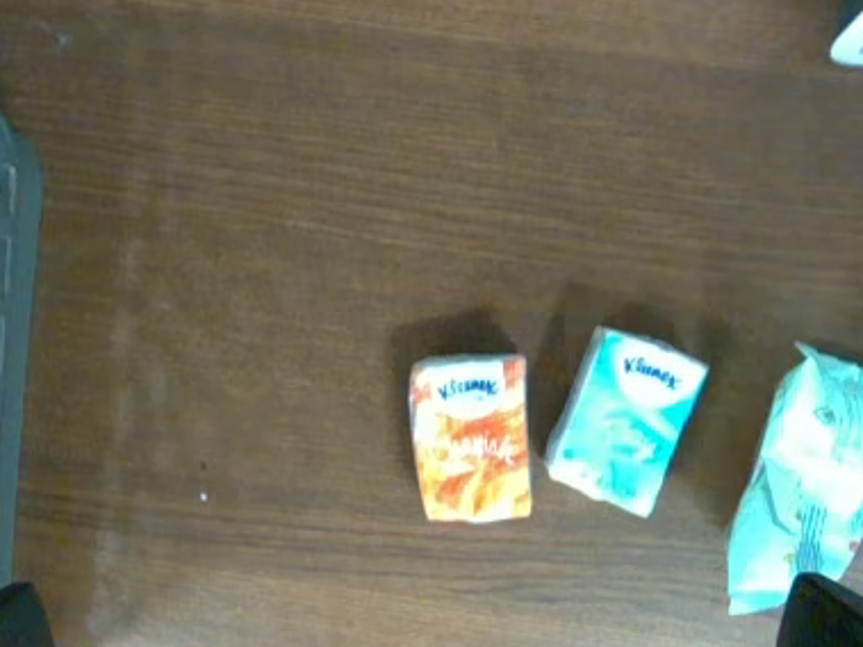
Horizontally speaking, is the teal tissue pack located at 638,383 between the orange pack located at 467,390 and the left edge of the image? -> No.
After rotating the image a quarter turn to the left, would the orange pack located at 467,390 sit above or below the teal tissue pack located at 638,383? -> Below.
